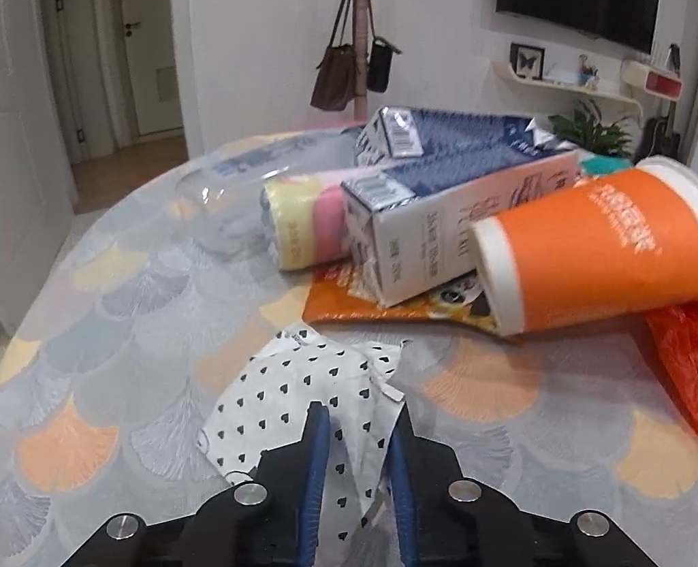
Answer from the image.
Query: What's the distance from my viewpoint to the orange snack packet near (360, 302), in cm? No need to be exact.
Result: 21 centimetres.
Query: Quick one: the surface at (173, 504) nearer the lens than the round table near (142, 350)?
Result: Yes.
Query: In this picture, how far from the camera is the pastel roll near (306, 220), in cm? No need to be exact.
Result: 21 centimetres.
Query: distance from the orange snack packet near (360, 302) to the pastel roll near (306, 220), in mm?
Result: 50 millimetres.
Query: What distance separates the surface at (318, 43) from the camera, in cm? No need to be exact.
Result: 152 centimetres.
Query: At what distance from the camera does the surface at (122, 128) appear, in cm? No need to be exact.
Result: 271 centimetres.
